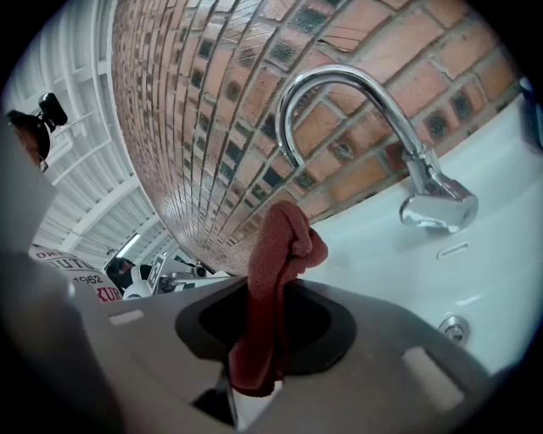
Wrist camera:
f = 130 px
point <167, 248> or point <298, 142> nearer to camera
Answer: Point <298, 142>
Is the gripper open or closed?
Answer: It appears closed.
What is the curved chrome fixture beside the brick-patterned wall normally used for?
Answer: Dispensing water.
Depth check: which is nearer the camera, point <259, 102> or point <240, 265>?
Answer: Point <259, 102>
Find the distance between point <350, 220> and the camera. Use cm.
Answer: 25.4cm
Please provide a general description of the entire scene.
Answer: The wide-angle view shows a gripper with a dark red cloth at its tips, beside a white basin with a chrome tap and a drain. A brick-patterned wall rises behind the basin. On the left, a pale ribbed ceiling or roof is visible above some cluttered items in the background.
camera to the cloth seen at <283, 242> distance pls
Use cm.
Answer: 9.8cm
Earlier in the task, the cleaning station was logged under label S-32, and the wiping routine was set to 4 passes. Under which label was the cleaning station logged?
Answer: S-32.
